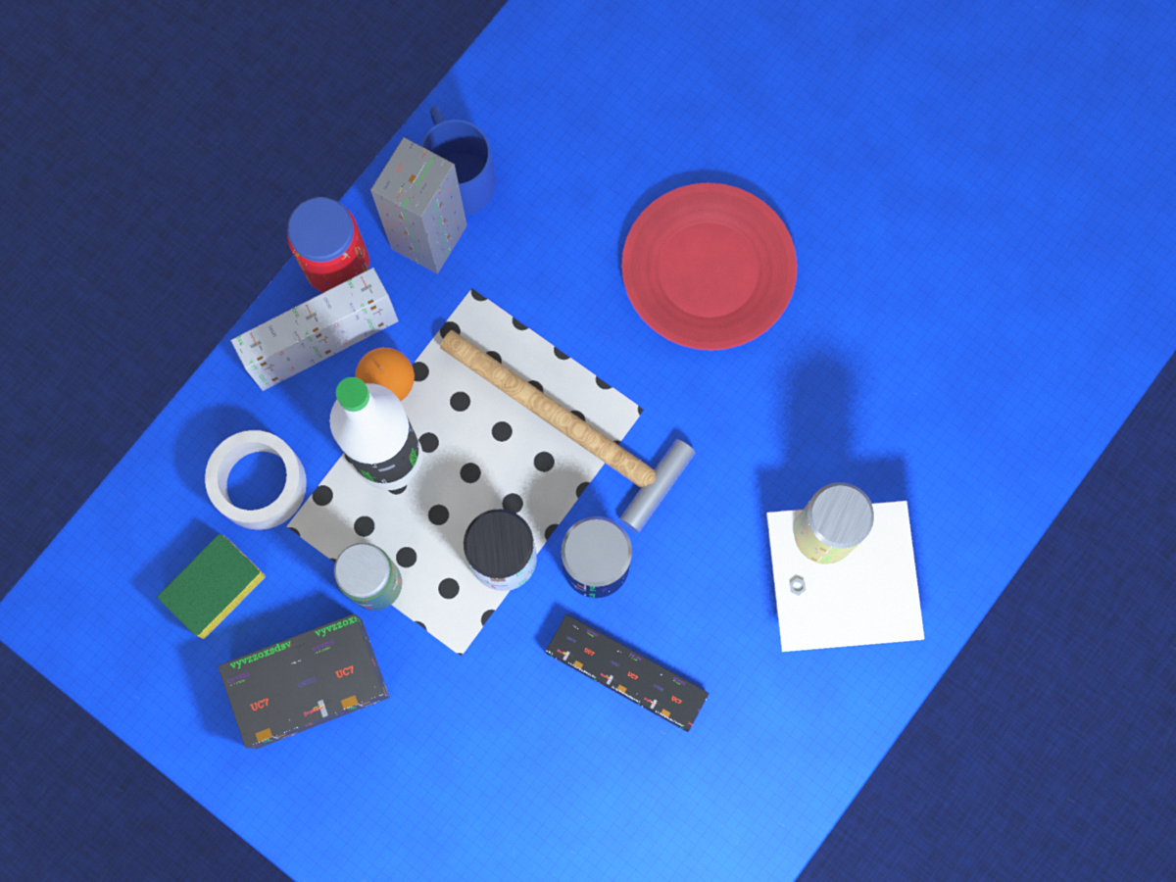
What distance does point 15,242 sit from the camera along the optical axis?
289.8cm

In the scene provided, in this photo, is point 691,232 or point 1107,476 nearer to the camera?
point 691,232

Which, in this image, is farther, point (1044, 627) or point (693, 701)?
point (1044, 627)

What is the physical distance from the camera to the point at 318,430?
6.160ft

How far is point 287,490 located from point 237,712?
0.244 metres

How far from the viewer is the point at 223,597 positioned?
179.9 centimetres

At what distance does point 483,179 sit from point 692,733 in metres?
0.653

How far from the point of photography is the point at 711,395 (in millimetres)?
1886

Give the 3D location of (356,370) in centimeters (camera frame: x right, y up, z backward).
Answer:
(-25.7, 7.8, -184.9)

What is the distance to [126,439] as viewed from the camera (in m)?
2.824

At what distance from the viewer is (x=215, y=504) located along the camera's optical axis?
5.941 feet

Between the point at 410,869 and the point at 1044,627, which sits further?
the point at 1044,627

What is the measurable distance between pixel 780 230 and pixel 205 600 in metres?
0.765

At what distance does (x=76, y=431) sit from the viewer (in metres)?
2.827

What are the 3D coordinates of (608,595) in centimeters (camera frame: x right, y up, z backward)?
(2.2, -16.9, -182.7)

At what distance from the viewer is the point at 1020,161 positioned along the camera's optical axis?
194.6 cm

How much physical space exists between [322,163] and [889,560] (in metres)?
1.541

